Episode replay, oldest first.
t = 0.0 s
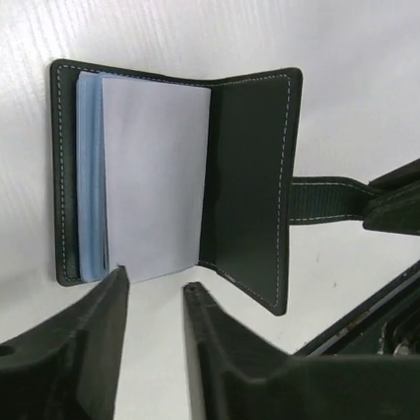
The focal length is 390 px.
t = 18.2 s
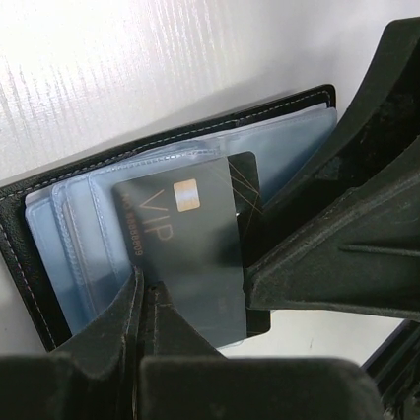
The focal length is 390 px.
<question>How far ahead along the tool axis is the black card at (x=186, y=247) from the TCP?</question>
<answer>About 0.5 in.</answer>
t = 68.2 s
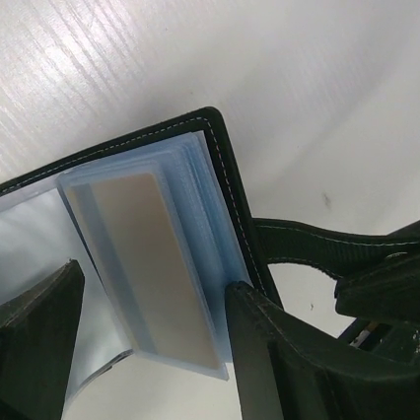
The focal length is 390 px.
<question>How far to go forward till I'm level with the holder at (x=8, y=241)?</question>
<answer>About 0.8 in.</answer>
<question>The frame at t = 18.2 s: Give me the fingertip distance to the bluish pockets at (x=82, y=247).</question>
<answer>About 1.3 in.</answer>
